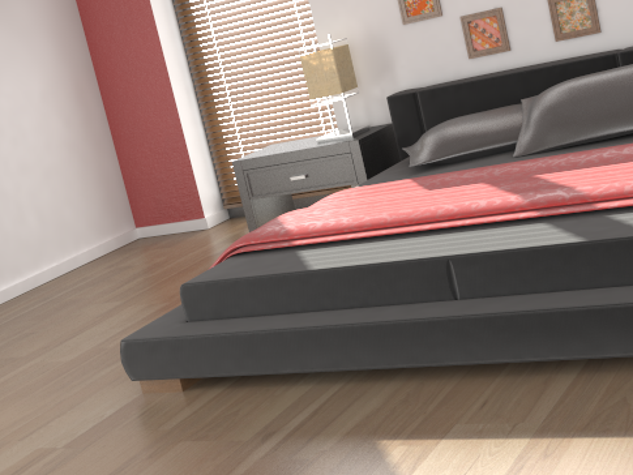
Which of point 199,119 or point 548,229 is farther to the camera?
point 199,119

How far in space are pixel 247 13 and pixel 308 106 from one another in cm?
62

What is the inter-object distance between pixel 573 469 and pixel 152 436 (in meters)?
1.27

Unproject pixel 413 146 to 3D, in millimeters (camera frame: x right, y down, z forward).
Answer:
(411, -389, 4995)

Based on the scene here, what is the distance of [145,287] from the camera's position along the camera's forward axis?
528cm

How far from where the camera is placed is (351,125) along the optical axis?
5.79 m

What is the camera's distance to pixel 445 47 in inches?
215

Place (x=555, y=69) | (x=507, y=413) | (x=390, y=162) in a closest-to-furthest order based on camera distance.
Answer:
(x=507, y=413) < (x=555, y=69) < (x=390, y=162)

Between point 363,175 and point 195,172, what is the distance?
142 cm

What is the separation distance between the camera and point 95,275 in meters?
5.86

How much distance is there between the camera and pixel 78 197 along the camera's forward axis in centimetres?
632

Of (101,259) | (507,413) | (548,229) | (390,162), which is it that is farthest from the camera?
(101,259)

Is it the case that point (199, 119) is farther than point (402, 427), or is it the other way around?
point (199, 119)

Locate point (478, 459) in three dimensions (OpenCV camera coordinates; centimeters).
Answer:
(36, 49, 260)

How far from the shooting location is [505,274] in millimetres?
3122

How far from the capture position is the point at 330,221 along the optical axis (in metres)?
3.81

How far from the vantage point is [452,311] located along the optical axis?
3.10 meters

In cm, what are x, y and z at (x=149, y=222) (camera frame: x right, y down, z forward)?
(-97, -9, 667)

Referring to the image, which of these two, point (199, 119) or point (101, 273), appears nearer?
point (101, 273)

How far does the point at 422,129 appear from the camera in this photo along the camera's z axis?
5.43 m

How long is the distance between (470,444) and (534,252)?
0.62 metres

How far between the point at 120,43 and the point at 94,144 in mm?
584

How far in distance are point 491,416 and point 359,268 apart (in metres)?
0.68
